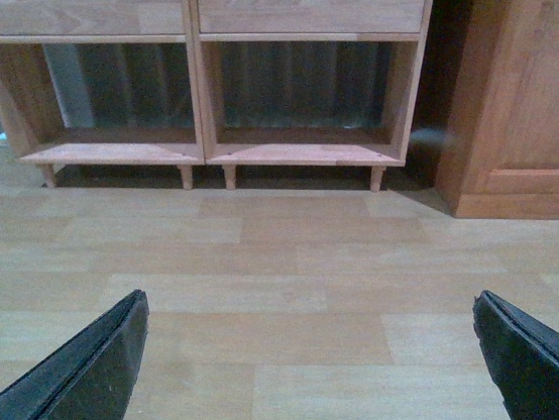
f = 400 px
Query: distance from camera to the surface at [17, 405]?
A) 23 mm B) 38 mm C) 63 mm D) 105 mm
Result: C
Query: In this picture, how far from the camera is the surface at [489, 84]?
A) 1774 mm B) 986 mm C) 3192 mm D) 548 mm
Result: B
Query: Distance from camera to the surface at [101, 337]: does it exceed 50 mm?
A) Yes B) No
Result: A
